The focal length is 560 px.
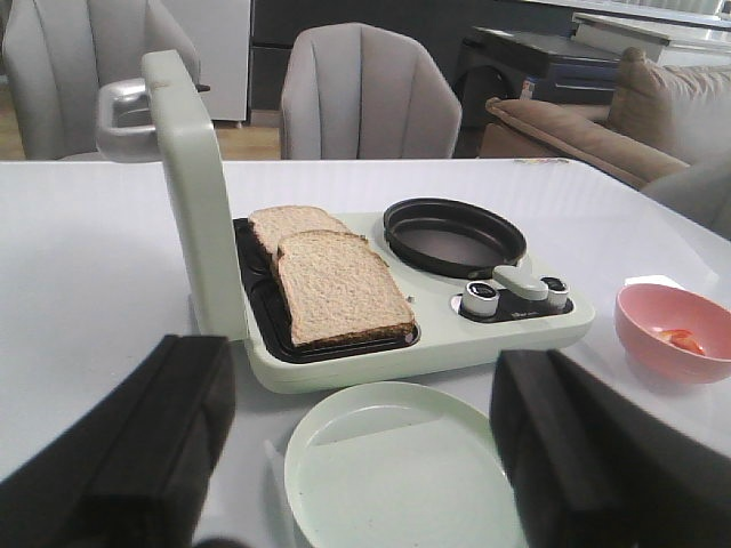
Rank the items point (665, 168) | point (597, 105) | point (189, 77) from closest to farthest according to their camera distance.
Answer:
point (189, 77) → point (665, 168) → point (597, 105)

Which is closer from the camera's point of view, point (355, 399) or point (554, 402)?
point (554, 402)

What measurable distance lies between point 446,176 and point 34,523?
0.985m

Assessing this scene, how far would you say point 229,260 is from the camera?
1.189 ft

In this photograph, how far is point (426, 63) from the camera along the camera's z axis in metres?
1.461

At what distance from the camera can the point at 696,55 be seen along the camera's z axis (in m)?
2.275

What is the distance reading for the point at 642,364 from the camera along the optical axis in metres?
0.560

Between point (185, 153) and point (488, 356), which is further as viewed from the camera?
point (488, 356)

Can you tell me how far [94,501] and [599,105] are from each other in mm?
2371

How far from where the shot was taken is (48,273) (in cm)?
59.4

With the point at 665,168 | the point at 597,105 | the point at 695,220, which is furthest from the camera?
the point at 597,105

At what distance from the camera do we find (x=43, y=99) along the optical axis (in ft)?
4.803

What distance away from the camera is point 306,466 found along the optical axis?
417 millimetres

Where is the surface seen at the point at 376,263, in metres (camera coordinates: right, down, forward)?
(0.010, 0.014, 0.538)

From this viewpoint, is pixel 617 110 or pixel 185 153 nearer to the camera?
pixel 185 153

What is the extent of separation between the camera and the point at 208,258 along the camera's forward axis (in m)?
0.356

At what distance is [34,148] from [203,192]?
55.43 inches

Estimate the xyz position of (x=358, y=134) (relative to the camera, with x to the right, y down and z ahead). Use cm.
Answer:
(-2.3, -30.9, 151.2)

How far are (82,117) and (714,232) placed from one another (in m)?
1.573

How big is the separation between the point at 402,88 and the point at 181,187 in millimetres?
1230

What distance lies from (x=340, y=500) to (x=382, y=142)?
3.976 ft

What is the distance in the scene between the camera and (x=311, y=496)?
39.7 centimetres

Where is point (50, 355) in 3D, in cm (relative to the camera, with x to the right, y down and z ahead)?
(-27.4, 9.3, 49.1)
